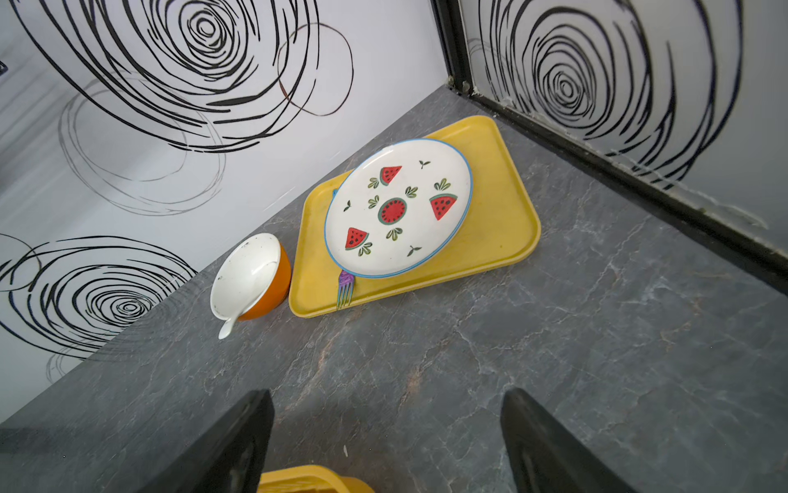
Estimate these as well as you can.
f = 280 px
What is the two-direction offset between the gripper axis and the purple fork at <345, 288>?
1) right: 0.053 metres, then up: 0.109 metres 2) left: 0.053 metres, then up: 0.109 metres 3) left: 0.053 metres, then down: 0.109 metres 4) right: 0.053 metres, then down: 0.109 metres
3) left: 0.053 metres, then down: 0.109 metres
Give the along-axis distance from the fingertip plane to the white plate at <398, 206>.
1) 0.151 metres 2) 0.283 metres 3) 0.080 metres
2) 0.283 metres
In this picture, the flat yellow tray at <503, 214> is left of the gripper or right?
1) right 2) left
1) right
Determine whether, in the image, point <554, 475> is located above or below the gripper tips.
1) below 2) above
1) below
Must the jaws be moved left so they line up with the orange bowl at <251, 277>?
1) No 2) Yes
2) Yes
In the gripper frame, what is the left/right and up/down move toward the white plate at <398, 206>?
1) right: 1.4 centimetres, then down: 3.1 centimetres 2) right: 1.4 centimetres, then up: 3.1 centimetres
1) right: 1.4 centimetres, then down: 3.1 centimetres
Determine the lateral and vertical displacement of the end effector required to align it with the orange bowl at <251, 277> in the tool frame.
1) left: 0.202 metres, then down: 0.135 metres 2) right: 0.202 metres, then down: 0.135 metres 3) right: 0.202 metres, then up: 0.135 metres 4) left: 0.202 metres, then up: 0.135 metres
1) left: 0.202 metres, then down: 0.135 metres
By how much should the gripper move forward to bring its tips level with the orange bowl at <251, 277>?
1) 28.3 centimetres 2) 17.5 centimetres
1) 28.3 centimetres
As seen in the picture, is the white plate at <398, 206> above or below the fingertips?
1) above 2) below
1) above
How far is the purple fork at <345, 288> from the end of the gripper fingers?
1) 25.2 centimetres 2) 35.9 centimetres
1) 25.2 centimetres
